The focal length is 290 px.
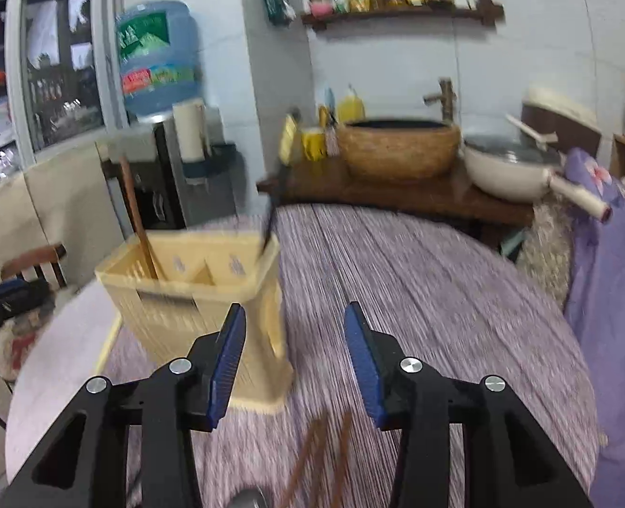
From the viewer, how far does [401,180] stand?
0.74m

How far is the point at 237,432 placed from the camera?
8.97 inches

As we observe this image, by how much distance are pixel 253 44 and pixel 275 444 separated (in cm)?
95.8

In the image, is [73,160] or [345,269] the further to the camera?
[73,160]

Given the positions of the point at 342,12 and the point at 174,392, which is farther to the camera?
the point at 342,12

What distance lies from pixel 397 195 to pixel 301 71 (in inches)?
26.42

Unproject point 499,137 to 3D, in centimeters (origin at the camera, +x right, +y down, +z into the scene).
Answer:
(53.4, -31.5, 65.1)

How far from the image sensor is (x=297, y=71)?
938mm

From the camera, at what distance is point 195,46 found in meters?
0.74

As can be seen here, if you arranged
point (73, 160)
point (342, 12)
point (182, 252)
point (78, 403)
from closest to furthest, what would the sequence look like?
point (78, 403), point (182, 252), point (73, 160), point (342, 12)

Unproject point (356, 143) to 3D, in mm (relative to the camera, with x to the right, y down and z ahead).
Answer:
(117, -283, 711)

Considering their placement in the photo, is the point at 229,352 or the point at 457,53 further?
the point at 457,53

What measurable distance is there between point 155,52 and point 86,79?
1.300ft

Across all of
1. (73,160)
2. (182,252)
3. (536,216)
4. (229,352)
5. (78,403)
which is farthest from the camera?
(73,160)

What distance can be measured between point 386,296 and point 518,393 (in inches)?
8.45

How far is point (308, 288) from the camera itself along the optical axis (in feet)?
1.33

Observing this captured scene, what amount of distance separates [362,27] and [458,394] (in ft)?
3.90

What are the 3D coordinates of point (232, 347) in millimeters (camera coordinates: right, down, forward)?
(-27, 32, 94)

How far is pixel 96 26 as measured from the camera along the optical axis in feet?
1.95

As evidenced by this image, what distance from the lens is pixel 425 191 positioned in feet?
2.23

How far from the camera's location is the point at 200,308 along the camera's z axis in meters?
0.17

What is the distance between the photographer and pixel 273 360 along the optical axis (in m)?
0.22

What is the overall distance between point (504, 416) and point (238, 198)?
41.29 inches
